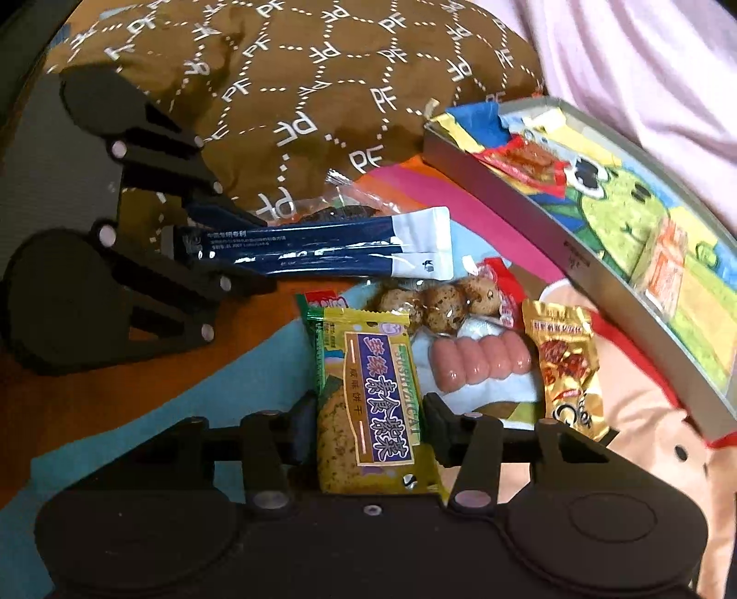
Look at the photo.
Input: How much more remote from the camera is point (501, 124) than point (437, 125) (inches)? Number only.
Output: 2.3
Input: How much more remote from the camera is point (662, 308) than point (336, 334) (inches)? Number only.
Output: 1.0
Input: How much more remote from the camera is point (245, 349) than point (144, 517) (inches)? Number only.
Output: 5.0
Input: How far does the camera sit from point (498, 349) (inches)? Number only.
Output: 7.7
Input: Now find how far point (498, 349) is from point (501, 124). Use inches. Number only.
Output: 10.2
